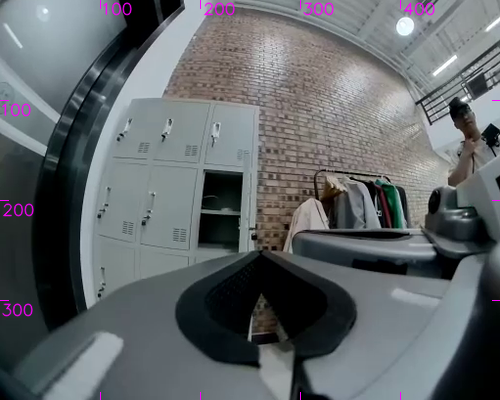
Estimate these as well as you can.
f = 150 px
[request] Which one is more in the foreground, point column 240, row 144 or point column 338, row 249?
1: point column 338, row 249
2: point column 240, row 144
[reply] 1
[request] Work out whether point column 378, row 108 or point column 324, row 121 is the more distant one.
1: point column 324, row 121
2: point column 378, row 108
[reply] 2
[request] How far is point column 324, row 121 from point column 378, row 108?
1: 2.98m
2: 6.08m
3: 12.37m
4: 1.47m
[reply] 4
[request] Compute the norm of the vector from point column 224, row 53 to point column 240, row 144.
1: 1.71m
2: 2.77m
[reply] 1
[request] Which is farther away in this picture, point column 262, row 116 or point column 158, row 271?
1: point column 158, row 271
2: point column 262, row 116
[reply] 2
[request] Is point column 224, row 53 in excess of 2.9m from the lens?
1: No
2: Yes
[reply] 1
